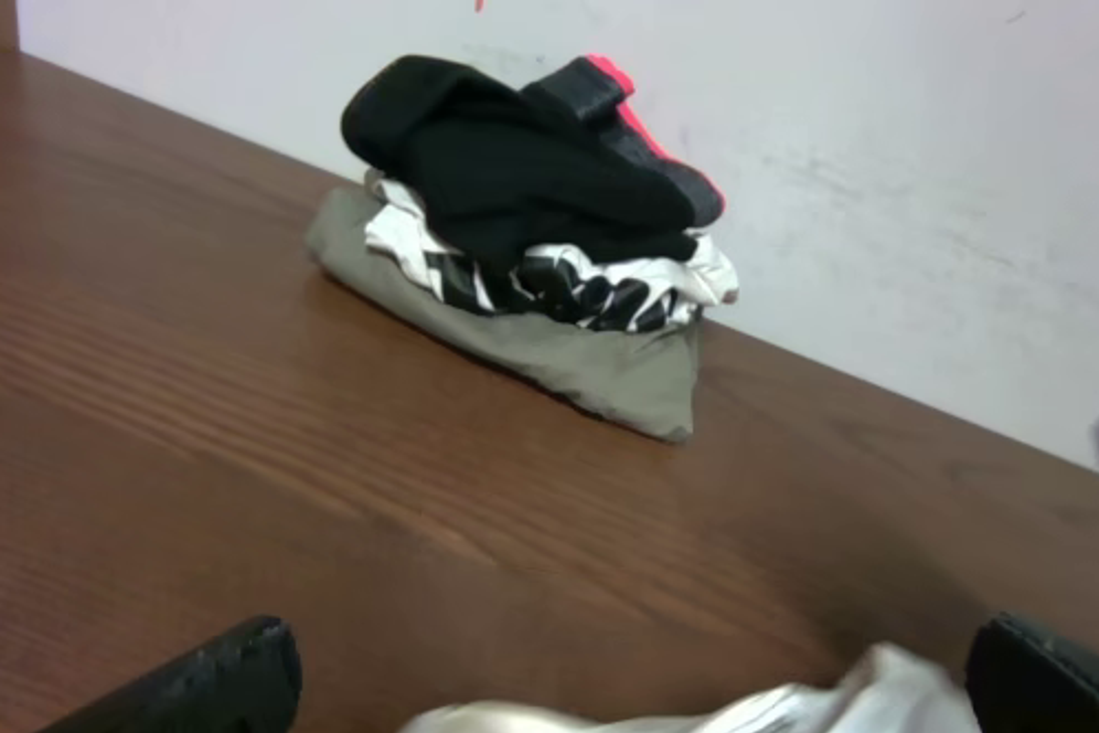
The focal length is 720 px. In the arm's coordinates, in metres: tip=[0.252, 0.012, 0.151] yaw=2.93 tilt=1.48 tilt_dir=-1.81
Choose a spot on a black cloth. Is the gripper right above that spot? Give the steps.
Black cloth: pixel (524, 186)
Where the gripper would land: below the picture
Error right in the picture ≈ -0.050 m
Error up in the picture ≈ 0.357 m
Picture right, in the arm's axes = (cos(yaw), sin(yaw)) = (cos(2.93), sin(2.93)) = (-0.978, 0.210)
Picture up, in the arm's axes = (-sin(yaw), cos(yaw)) = (-0.210, -0.978)
Move = error right × picture right + error up × picture up = -0.050 × (-0.978, 0.210) + 0.357 × (-0.210, -0.978) = (-0.026, -0.360) m
Target = tip + move = (0.252, 0.012) + (-0.026, -0.360) = (0.226, -0.348) m
Distance to move = √((-0.026)² + (-0.360)²) = 0.361 m
Lined up (within 0.02 m)? 0.361 ≥ 0.02, so no
